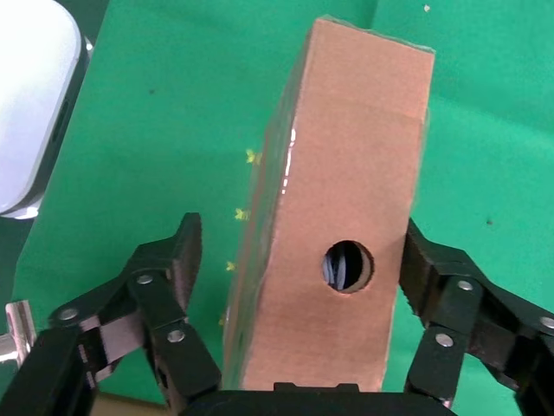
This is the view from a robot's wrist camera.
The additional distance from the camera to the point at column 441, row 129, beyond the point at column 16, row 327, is 2.2 inches.
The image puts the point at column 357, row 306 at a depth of 5.3 inches.
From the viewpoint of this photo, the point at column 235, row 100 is 15.0 inches away.
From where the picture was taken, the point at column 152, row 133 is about 14.8 inches away.
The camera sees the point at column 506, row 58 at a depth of 15.8 inches.
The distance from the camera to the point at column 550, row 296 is 15.2 inches.
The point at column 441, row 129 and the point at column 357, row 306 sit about 12.4 inches from each other.
